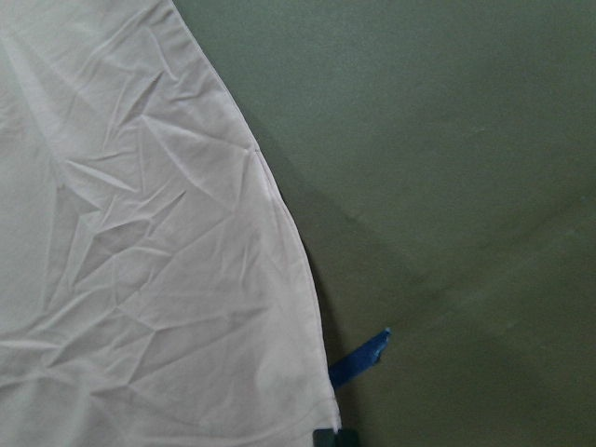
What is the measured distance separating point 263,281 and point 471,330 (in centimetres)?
10.2

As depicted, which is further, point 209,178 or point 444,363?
point 209,178

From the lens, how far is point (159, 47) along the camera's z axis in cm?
25.9

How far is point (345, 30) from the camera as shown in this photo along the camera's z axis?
0.23 metres

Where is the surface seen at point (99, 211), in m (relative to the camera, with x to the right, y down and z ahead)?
(-0.117, -0.006, 0.252)

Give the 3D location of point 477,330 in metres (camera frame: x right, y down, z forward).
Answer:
(0.080, 0.049, 0.194)

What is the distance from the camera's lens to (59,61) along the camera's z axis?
0.28 m

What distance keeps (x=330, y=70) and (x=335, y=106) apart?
0.070 ft

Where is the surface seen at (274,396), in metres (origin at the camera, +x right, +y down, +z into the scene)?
(-0.012, 0.085, 0.211)

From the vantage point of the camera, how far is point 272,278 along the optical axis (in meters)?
0.22

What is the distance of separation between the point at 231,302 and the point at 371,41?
0.16 m

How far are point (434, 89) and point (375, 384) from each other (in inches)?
5.76

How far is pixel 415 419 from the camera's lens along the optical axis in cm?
19.4

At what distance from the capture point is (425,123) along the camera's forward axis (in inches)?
8.44

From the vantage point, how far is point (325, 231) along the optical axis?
218mm

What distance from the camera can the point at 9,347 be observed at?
0.25m

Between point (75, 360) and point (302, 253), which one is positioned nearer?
point (302, 253)

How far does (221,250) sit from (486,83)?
0.519 ft

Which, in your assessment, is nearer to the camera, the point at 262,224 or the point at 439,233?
the point at 439,233

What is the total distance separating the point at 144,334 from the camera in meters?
0.23

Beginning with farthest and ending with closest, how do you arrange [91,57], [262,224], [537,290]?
1. [91,57]
2. [262,224]
3. [537,290]

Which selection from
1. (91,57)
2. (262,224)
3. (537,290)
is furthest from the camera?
(91,57)

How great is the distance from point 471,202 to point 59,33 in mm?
275
